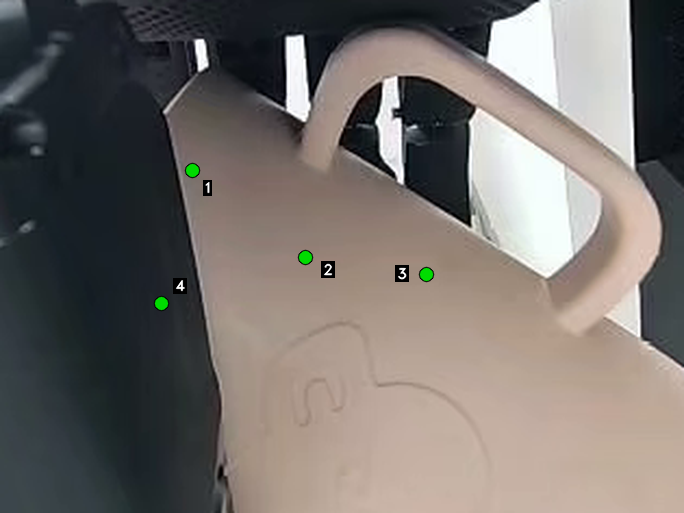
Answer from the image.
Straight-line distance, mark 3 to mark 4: 4 cm.
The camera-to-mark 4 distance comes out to 7 cm.
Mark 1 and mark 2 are 2 cm apart.
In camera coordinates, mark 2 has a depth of 9 cm.
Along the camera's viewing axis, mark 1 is 10 cm out.
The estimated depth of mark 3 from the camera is 10 cm.
